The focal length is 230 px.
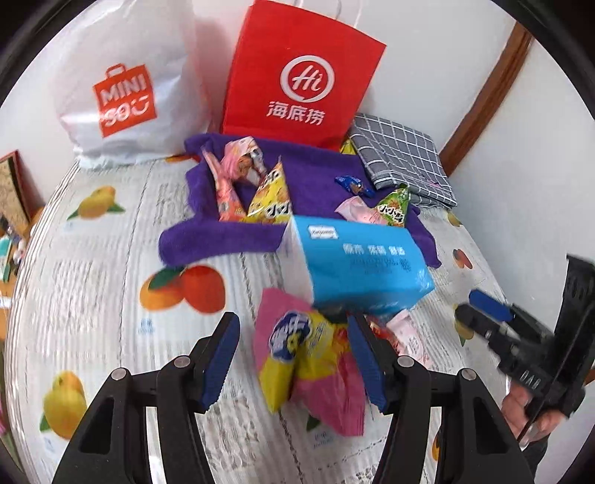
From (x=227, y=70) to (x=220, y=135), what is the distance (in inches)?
6.01

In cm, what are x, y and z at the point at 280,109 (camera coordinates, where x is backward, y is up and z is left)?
(-30.9, 23.6, 2.1)

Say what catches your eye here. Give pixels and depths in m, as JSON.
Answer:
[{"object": "yellow snack packet", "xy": [297, 357], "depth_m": 0.138}, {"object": "purple towel", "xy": [316, 171], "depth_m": 0.374}, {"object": "blue tissue box", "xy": [356, 268], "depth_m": 0.187}]

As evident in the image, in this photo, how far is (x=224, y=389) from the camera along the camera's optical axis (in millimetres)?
151

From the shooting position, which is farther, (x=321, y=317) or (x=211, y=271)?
(x=211, y=271)

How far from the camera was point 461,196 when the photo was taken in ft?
1.955

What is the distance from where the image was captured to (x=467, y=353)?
236 mm

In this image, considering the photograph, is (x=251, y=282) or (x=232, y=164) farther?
(x=232, y=164)

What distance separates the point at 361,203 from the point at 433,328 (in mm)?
204

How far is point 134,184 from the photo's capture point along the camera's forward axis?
0.800ft

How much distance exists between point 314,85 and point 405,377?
37.8cm

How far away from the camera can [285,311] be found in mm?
166

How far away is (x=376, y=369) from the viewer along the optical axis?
0.073 m

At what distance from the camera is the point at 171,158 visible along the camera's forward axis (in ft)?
0.976

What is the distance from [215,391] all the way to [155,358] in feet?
0.376

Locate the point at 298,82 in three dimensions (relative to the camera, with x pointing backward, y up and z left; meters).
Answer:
(-0.272, 0.266, -0.008)

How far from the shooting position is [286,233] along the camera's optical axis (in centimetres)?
21.7

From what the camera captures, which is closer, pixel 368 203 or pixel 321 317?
pixel 321 317
